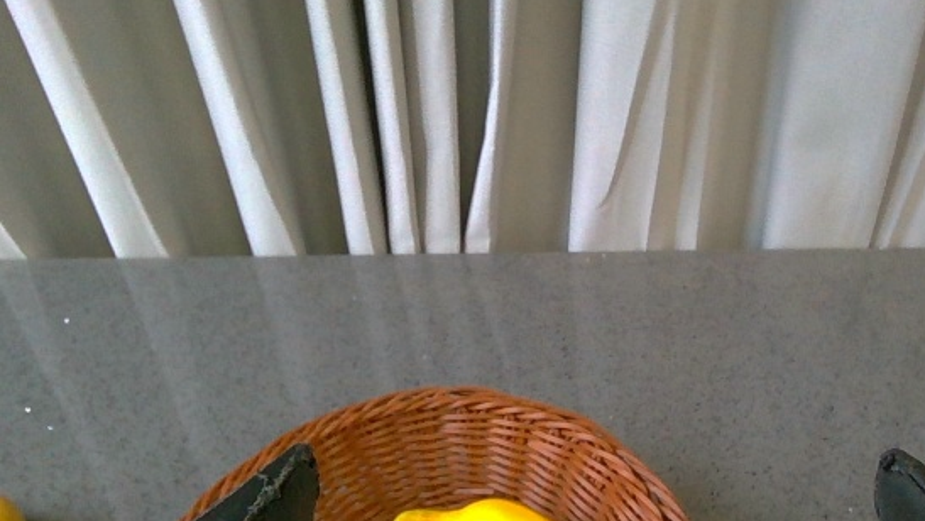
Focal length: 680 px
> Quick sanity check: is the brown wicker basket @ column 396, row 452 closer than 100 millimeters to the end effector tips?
No
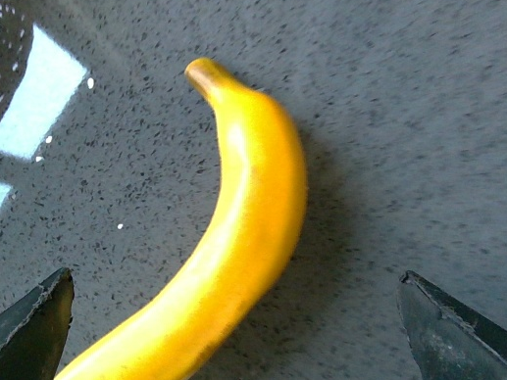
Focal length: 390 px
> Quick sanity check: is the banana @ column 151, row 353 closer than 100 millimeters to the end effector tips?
Yes
